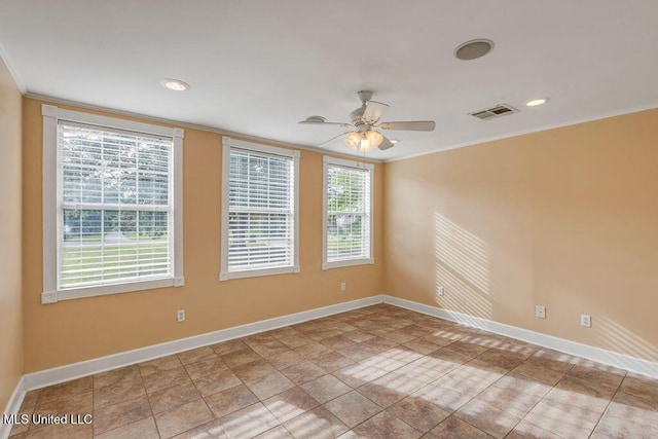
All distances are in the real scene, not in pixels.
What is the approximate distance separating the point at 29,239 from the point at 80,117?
1.16 metres

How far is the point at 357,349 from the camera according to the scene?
3545 millimetres

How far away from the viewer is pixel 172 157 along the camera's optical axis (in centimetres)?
343

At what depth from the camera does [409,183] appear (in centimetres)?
515

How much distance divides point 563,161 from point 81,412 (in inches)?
198

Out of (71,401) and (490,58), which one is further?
(71,401)

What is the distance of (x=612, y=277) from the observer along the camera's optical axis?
3184mm

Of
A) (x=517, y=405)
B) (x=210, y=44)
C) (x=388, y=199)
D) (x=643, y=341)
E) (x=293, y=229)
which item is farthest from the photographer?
(x=388, y=199)

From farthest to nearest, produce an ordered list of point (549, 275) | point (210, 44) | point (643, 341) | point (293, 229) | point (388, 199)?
1. point (388, 199)
2. point (293, 229)
3. point (549, 275)
4. point (643, 341)
5. point (210, 44)

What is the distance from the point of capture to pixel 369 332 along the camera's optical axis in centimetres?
407

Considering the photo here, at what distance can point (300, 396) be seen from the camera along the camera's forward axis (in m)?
2.59

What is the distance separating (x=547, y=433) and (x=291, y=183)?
3.61m

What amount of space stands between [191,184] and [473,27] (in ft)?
9.92

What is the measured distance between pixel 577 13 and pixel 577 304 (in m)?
2.99

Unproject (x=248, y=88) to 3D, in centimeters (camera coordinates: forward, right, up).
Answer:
(260, -66, 108)

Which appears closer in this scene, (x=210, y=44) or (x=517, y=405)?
(x=210, y=44)

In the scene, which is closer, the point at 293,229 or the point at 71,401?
the point at 71,401

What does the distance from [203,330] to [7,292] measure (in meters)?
1.80

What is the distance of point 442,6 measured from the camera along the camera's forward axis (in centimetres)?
160

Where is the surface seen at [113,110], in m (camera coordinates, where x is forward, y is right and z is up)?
(3.07, -2.09, 1.06)

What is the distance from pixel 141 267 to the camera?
326 cm

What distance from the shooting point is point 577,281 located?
3.40 metres

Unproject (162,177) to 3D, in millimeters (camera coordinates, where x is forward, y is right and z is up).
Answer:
(3402, -1787, 454)
